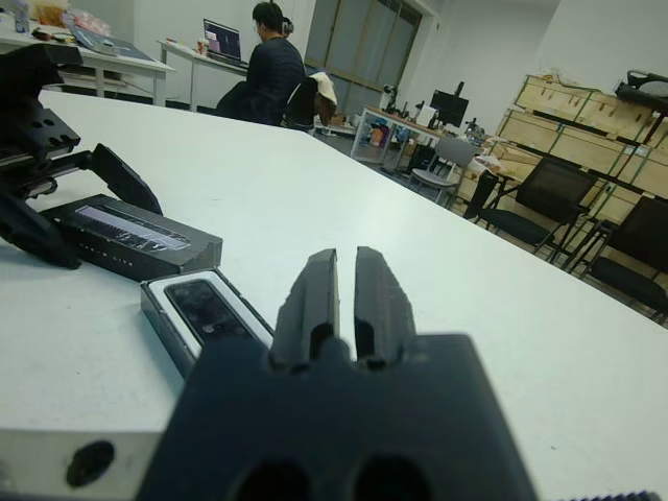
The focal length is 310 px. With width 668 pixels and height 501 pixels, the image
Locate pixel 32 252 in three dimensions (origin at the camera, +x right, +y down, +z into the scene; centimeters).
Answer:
(-20.1, -1.0, 19.5)

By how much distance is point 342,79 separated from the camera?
4.026 meters

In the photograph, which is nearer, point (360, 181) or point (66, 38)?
point (360, 181)

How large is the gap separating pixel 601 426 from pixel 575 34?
2.821 meters

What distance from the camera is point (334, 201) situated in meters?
0.468

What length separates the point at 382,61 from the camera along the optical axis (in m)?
4.168

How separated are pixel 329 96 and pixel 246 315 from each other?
2.104 metres

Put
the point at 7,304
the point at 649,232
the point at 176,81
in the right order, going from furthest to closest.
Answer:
the point at 176,81 > the point at 649,232 > the point at 7,304

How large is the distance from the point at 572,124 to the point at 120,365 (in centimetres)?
271.8

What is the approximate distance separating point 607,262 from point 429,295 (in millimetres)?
1969

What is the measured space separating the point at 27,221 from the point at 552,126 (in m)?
2.742

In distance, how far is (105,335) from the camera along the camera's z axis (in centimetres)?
17.1

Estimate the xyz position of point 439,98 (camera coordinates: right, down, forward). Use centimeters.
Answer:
(100.2, -178.5, 326.3)

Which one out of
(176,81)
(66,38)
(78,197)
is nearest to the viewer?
(78,197)

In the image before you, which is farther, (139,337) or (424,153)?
(424,153)

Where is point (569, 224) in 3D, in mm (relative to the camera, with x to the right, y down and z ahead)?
(1335, -256, 1836)

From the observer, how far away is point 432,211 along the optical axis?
58.0 centimetres

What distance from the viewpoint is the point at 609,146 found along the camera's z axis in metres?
1.918

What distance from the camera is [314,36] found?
3573 millimetres

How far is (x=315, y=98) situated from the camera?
77.42 inches

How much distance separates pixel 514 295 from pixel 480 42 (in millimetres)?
4195

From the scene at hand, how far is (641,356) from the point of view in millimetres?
336

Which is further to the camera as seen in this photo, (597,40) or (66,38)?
(597,40)
